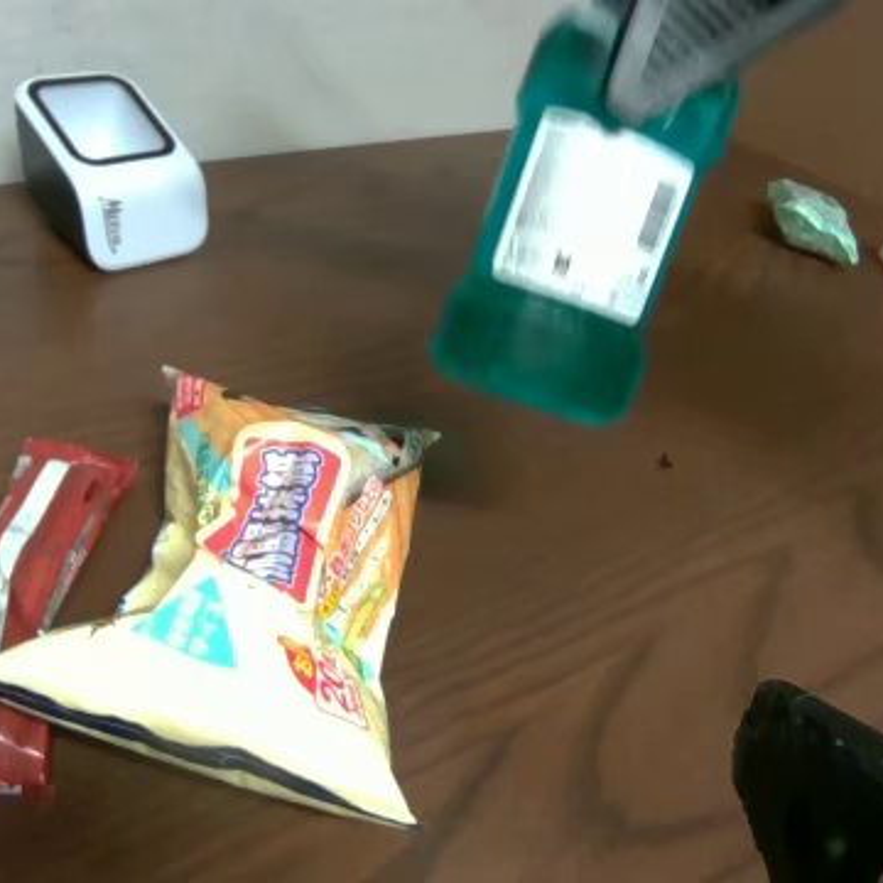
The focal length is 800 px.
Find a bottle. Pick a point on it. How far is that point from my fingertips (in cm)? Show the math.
Where the fingertips would meet: at (343, 724), depth ~ 9.5 cm
Bottle: at (550, 305), depth ~ 27.3 cm
Forward = object depth - fingertip depth = 27.3 - 9.5 = 17.8 cm
Right of the fingertips ~ 6.9 cm
Down from the fingertips ~ -8.1 cm
Distance = sqrt(forward**2 + right**2 + down**2) = sqrt(17.8**2 + 6.9**2 + (-8.1)**2) = 20.7 cm
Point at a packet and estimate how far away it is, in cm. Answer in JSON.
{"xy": [224, 678], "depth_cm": 23.1}
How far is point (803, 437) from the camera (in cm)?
48.7
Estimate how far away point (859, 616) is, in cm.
37.6
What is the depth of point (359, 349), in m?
0.488
